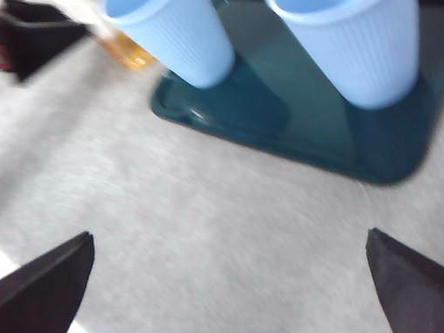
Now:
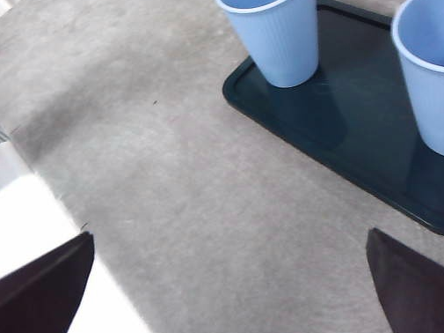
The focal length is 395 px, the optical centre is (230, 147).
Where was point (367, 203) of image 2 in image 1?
[309, 176]
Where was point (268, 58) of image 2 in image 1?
[179, 60]
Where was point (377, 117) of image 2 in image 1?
[300, 89]
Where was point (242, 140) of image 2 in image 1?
[180, 150]
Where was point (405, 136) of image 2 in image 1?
[330, 100]
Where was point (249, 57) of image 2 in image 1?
[165, 68]
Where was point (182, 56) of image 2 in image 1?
[107, 84]
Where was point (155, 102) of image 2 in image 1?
[90, 138]
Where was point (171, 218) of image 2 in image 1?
[127, 251]
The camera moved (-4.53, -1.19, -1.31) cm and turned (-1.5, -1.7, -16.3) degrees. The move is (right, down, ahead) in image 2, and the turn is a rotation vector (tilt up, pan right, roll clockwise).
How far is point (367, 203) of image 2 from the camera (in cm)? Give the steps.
Same point in image 1: (309, 176)
Lens distortion: small
Corrected for the turn = (309, 176) rotated by (1.5, 1.7, 16.3) degrees = (311, 189)
Shift in x = 311 - 367 = -56 px
Pixels from centre = 311 - 230 = 81 px
Depth = (focal length * move right - pixels from centre * move ahead) / shift = (395 * (-4.53) - 81 * (-1.31)) / (-56) = (-1789.35 - (-106.11)) / (-56) = -1683.24 / (-56) = 30.1 cm
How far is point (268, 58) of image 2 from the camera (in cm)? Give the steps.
Same point in image 1: (179, 60)
Lens distortion: small
Corrected for the turn = (179, 60) rotated by (1.5, 1.7, 16.3) degrees = (218, 40)
Shift in x = 218 - 268 = -50 px
Pixels from centre = 218 - 230 = -12 px
Depth = (focal length * move right - pixels from centre * move ahead) / shift = (395 * (-4.53) - (-12) * (-1.31)) / (-50) = (-1789.35 - 15.72) / (-50) = -1805.07 / (-50) = 36.1 cm
